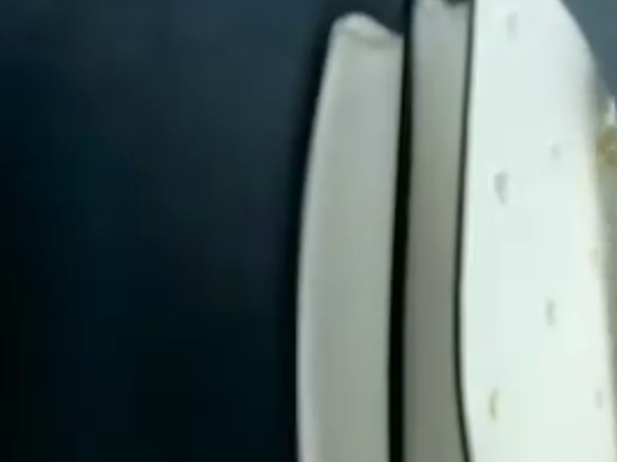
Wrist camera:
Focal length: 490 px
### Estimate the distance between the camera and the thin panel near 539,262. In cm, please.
Approximately 11 cm.

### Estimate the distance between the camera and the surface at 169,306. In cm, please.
Approximately 11 cm.

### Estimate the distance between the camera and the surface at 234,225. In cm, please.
Approximately 13 cm.

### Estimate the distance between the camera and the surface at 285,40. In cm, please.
Approximately 15 cm.

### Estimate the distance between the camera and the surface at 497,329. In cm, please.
Approximately 10 cm.

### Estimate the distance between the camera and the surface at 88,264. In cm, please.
Approximately 10 cm.

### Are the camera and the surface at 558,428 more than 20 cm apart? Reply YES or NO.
NO.

